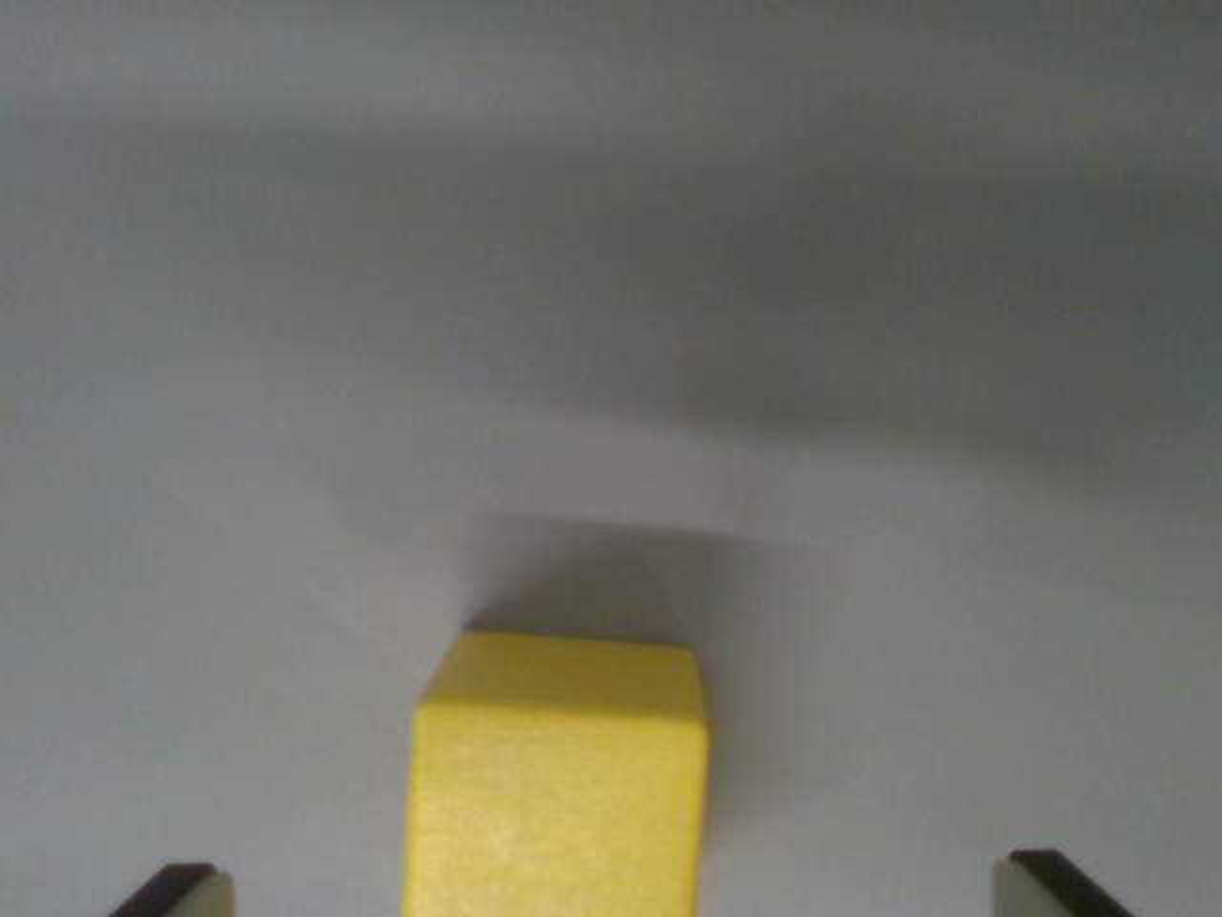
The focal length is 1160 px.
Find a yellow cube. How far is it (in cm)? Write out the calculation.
Pixel: (558, 746)
Endpoints: (411, 772), (703, 786)
Apparent size = √((703 − 411)² + (786 − 772)²) = 292 px
True size ≈ 4.3 cm
Depth = focal length × true size / apparent size = 1160 × 4.3 / 292 = 17.1 cm
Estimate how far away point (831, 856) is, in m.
0.214
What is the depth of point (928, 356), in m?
0.204
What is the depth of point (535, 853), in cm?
17.2
